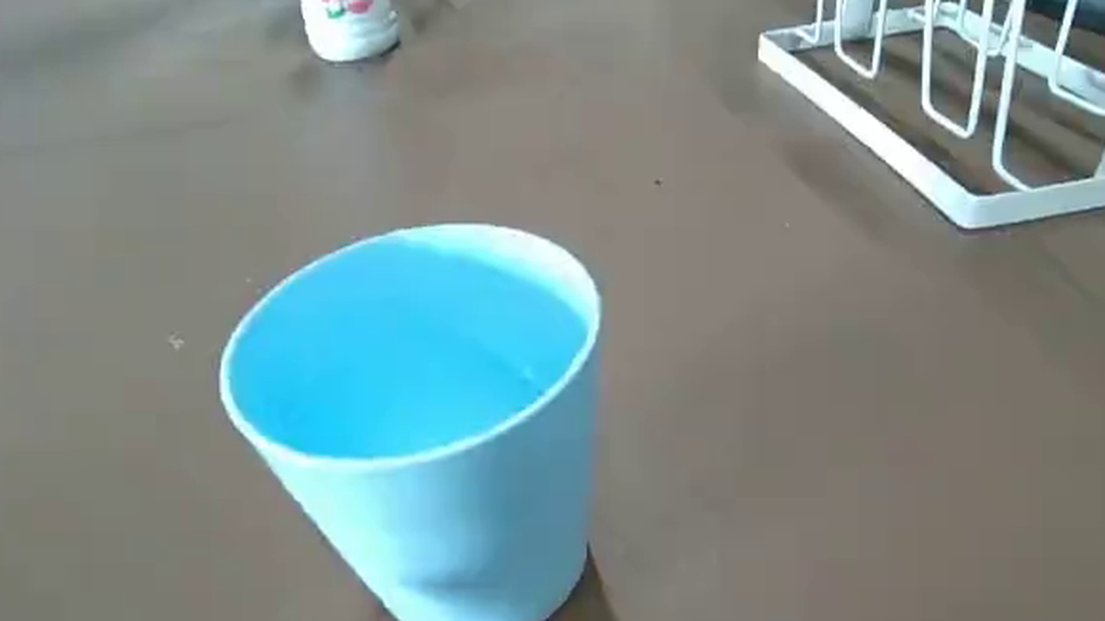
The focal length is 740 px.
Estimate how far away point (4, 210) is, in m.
0.395
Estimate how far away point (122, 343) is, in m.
0.295
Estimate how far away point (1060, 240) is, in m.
0.292
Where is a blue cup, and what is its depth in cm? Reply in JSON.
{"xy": [406, 380], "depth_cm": 19.5}
